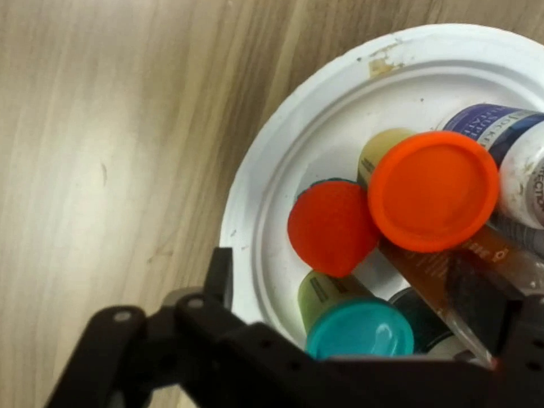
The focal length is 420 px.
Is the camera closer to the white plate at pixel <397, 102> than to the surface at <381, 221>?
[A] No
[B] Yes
[A] No
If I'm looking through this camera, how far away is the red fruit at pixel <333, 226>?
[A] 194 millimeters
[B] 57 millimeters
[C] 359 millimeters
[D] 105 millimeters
[A] 194 millimeters
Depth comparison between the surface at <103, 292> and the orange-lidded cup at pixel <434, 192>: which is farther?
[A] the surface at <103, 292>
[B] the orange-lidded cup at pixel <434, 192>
[A] the surface at <103, 292>
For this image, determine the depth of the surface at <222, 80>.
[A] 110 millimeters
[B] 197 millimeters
[B] 197 millimeters
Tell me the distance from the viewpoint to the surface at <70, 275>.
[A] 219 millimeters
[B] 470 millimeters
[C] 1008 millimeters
[A] 219 millimeters
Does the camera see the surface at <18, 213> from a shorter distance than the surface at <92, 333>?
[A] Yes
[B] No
[B] No
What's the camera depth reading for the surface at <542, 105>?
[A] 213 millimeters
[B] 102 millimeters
[A] 213 millimeters
